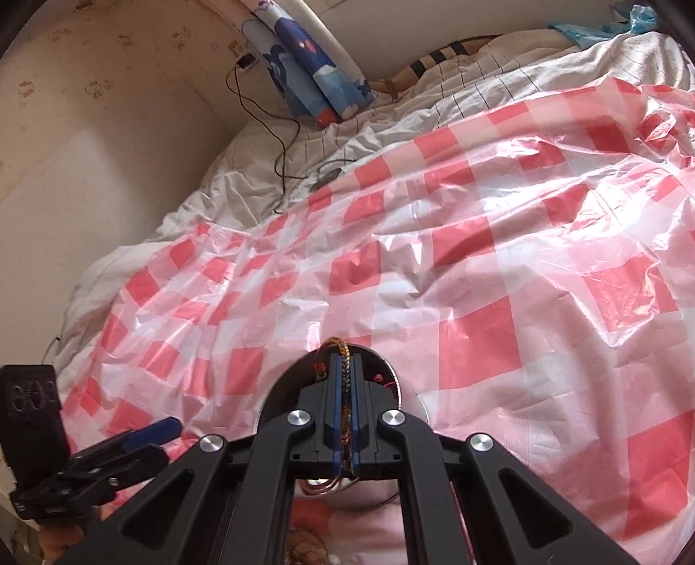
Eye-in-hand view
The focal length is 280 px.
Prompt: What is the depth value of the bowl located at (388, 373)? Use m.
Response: About 0.141 metres

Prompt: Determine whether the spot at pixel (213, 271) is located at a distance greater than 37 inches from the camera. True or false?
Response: False

